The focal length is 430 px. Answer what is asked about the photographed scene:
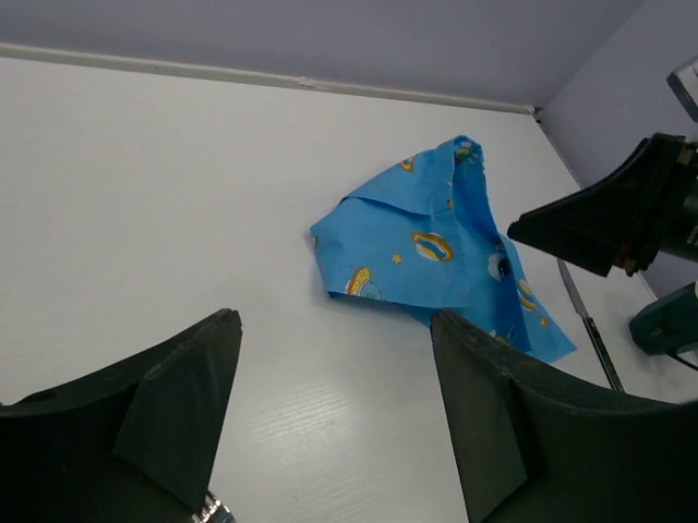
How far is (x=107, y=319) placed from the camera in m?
0.361

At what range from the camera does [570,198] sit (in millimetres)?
307

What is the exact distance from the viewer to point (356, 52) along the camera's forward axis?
63.6 cm

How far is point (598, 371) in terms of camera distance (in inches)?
22.11

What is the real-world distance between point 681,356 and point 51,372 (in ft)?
2.659

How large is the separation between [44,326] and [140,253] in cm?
9.9

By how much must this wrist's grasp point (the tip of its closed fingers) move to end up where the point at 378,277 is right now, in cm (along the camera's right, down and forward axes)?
(3.4, -0.6, 30.8)

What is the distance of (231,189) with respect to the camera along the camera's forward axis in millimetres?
482

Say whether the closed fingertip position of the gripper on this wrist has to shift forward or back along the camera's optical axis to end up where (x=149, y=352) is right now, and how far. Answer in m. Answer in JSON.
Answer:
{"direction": "back", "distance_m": 0.049}

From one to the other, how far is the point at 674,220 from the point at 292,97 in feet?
1.613

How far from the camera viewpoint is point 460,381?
0.114 metres

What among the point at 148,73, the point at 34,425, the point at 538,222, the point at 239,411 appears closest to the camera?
the point at 34,425

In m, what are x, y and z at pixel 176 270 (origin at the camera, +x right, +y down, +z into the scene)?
(-0.168, 0.003, 0.406)

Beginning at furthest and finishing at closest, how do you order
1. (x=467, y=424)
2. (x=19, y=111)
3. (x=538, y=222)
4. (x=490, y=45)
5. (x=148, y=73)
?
1. (x=490, y=45)
2. (x=148, y=73)
3. (x=19, y=111)
4. (x=538, y=222)
5. (x=467, y=424)

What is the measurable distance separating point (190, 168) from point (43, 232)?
158 mm

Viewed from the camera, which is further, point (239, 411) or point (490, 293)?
point (490, 293)

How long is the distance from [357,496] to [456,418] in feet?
0.959

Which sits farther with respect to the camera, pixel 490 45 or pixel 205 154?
pixel 490 45

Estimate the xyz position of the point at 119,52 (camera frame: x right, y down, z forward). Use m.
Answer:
(-0.289, -0.267, 0.523)

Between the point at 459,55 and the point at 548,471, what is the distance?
76.0 centimetres

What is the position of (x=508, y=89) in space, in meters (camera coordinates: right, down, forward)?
(0.304, -0.346, 0.822)

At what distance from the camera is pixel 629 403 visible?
0.207ft

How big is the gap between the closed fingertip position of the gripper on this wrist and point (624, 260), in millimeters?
252

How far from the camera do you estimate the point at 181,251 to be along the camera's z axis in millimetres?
419

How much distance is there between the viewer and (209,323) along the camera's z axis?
12.5cm

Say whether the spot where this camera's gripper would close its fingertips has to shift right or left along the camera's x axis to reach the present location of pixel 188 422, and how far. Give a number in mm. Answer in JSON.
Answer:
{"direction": "left", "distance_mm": 34}

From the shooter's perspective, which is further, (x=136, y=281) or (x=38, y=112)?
(x=38, y=112)
